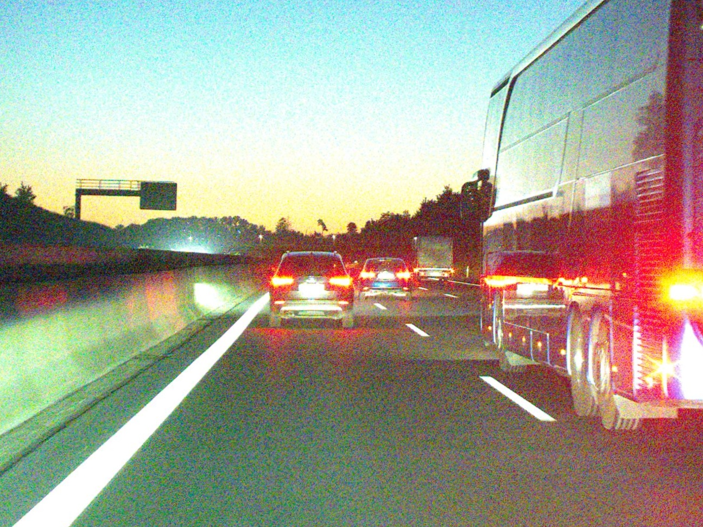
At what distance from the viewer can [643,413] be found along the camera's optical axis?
15.1m

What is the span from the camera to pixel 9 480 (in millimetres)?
12065

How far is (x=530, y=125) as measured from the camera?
74.0 feet

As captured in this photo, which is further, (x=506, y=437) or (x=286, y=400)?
(x=286, y=400)

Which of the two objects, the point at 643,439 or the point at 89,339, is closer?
the point at 643,439

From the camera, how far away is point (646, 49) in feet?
48.8

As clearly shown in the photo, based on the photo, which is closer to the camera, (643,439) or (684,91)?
(684,91)

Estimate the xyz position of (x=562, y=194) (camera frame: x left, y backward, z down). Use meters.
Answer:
(-2.21, -19.50, -0.72)

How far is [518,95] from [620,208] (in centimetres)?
878

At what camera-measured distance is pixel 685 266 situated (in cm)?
1326

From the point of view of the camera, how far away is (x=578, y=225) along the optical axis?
1834cm

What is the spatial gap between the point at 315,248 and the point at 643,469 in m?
24.1

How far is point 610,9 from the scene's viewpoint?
1714 centimetres

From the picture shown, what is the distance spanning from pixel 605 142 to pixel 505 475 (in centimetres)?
506

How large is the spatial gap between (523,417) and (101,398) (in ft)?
14.7

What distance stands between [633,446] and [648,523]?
160 inches

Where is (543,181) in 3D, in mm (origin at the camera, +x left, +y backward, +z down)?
(-2179, -21217, -924)

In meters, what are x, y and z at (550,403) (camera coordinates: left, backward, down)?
(-2.01, -18.79, 1.40)

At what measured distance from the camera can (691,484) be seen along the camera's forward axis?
12.2m

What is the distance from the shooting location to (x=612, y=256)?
16167 millimetres

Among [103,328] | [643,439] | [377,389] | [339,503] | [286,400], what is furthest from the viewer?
[103,328]

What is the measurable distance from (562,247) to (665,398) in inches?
228

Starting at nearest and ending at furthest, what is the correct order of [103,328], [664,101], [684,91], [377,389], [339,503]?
[339,503] → [684,91] → [664,101] → [377,389] → [103,328]
